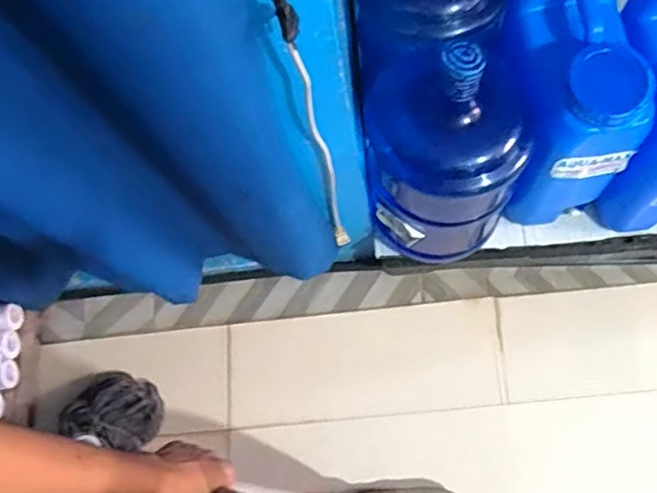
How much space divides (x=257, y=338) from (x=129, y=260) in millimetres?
368

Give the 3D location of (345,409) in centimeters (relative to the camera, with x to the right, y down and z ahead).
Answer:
(3.8, 34.2, 126.2)

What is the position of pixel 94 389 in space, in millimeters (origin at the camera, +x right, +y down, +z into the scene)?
(-466, 290, 1278)

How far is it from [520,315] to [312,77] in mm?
786

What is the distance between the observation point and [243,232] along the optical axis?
3.394 feet

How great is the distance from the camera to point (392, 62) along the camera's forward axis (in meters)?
0.90

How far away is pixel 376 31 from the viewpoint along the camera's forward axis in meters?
0.98

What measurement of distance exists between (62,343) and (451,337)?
0.81 m

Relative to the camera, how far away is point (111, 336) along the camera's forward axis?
4.342ft

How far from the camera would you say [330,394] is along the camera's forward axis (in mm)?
1272

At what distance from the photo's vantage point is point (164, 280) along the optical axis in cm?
109.3

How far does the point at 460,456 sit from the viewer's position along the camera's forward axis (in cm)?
125.6

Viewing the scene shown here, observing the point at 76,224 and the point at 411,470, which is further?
the point at 411,470

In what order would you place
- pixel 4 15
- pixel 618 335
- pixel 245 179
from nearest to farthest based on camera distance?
pixel 4 15
pixel 245 179
pixel 618 335

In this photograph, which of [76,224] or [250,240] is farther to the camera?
[250,240]

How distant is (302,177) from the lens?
931 millimetres

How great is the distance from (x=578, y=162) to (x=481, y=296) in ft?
1.49

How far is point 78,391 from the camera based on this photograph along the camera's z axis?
127.8 cm

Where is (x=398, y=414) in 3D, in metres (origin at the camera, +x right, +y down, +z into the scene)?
(0.147, 0.351, 1.244)

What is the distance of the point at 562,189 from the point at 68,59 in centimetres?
73.6

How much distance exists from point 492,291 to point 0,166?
2.989ft

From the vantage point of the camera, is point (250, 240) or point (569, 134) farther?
point (250, 240)

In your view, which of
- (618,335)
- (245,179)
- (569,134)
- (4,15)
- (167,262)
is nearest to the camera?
(4,15)
